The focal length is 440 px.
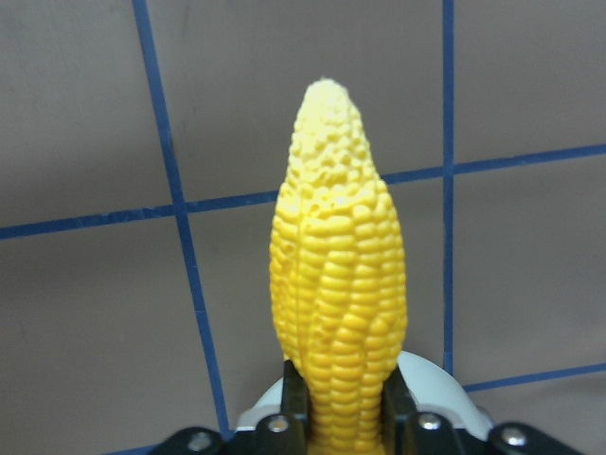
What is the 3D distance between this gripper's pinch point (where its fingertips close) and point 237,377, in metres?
0.29

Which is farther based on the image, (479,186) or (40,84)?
(479,186)

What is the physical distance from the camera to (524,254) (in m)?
0.43

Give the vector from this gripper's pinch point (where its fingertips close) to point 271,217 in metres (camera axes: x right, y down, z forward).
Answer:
(-0.043, -0.067, 0.222)

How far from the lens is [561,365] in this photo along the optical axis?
0.48 m

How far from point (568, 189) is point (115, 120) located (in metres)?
0.41

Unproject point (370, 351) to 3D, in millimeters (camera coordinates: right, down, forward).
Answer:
(19, 37, 129)

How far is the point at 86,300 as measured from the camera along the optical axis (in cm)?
38.1

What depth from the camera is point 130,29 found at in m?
0.33

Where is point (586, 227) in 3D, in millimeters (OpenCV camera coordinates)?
(276, 1, 431)

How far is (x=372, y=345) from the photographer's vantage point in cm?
12.8

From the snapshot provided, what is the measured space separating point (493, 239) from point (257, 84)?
0.26 metres

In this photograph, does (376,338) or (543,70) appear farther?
(543,70)

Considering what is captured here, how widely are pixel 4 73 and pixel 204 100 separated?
14.5 centimetres

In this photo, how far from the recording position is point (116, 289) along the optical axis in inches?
15.04

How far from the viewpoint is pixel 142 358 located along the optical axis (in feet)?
1.33

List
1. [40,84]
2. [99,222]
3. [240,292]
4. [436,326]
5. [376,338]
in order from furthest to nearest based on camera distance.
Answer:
[436,326]
[240,292]
[99,222]
[40,84]
[376,338]

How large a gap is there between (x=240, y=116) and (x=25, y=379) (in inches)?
12.06

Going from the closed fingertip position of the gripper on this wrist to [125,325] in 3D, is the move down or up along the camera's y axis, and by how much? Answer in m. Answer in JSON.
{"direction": "down", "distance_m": 0.030}

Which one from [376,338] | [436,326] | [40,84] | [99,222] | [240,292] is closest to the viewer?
[376,338]

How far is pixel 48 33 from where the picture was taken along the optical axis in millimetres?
317

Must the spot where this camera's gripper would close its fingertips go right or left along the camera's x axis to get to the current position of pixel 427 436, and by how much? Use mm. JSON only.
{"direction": "right", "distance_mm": 18}

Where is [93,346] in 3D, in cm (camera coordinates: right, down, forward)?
(-19.3, 10.8, 39.4)

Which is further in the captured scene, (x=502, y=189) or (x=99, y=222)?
(x=502, y=189)

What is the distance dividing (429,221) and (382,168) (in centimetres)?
7.0

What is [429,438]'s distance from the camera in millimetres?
106

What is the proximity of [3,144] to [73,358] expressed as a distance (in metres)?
0.19
